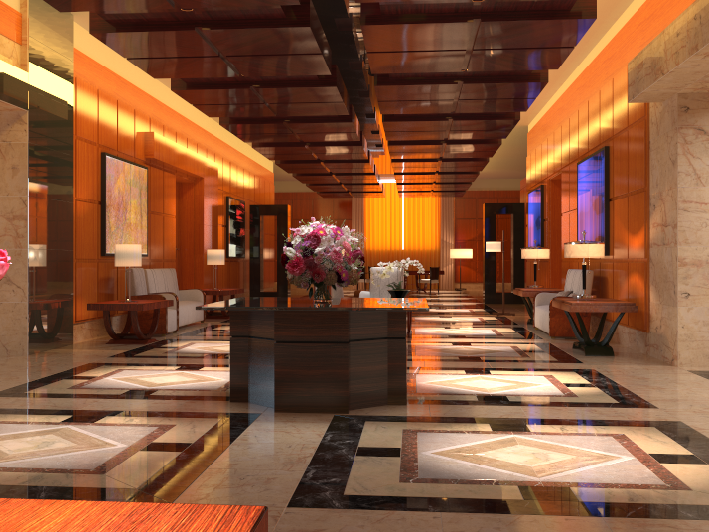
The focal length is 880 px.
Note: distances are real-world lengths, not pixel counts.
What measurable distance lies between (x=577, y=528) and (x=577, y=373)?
16.4 ft

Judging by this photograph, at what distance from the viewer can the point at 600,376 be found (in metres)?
8.16

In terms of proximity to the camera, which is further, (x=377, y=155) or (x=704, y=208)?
(x=377, y=155)

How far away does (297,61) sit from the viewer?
9733mm

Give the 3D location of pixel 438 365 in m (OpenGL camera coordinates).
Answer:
(0.84, -1.01, -8.94)

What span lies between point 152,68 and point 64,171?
5.83 ft

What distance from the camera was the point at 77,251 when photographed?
37.0 ft

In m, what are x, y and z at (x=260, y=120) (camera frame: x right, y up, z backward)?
(-1.52, 2.36, -14.18)

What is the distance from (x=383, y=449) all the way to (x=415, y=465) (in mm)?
427

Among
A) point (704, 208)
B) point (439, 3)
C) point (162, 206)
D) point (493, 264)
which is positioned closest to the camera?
point (439, 3)

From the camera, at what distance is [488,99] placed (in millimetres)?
12182

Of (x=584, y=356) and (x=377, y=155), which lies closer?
(x=584, y=356)

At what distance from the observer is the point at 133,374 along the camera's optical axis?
8121 millimetres

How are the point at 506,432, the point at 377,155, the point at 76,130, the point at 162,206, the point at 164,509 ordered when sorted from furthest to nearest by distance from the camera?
the point at 377,155
the point at 162,206
the point at 76,130
the point at 506,432
the point at 164,509

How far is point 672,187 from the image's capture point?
9.07 metres

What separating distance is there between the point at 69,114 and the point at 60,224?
1415 mm

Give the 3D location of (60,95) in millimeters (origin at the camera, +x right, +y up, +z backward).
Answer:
(-3586, 2074, -10561)

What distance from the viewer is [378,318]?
6.42 m

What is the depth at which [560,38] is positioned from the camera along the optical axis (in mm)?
8845

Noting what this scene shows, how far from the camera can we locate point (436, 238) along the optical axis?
1319 inches

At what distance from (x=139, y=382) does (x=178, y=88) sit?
16.5ft

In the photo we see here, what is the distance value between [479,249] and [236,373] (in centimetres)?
2753
